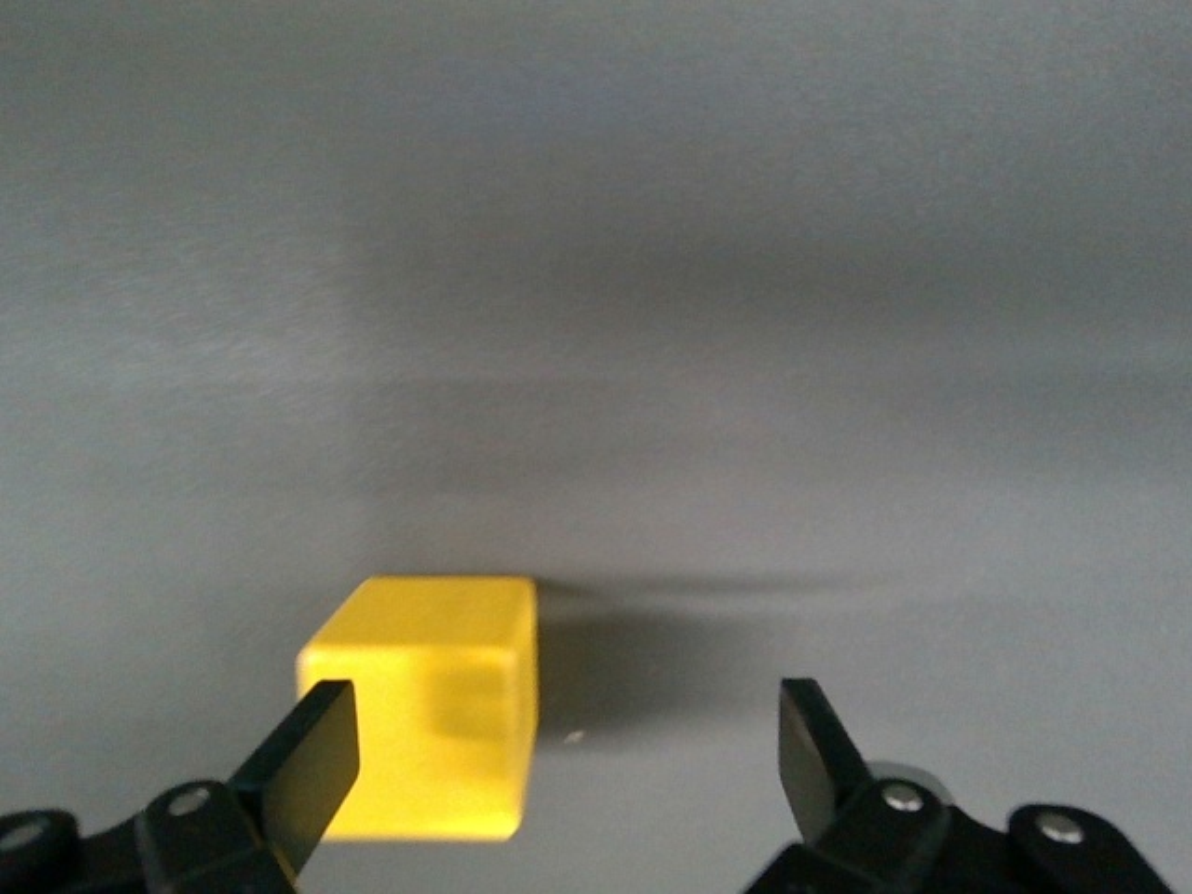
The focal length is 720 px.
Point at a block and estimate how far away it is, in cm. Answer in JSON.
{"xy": [436, 652], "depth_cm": 16.5}
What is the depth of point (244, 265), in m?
0.20
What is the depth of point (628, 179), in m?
0.19
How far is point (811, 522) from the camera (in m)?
0.21
